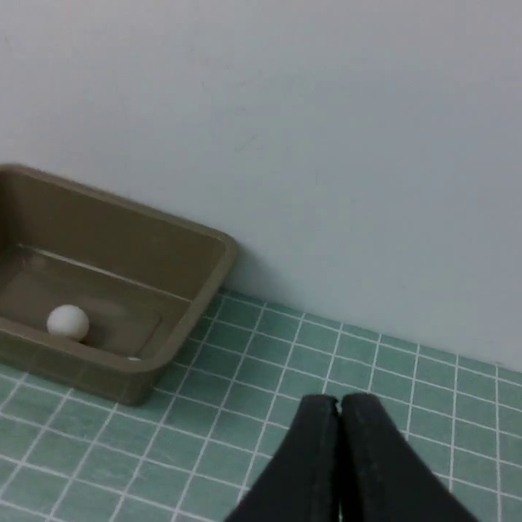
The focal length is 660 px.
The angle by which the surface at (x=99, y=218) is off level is 87 degrees.
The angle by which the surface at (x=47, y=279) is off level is 1 degree.
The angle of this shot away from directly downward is 52 degrees.
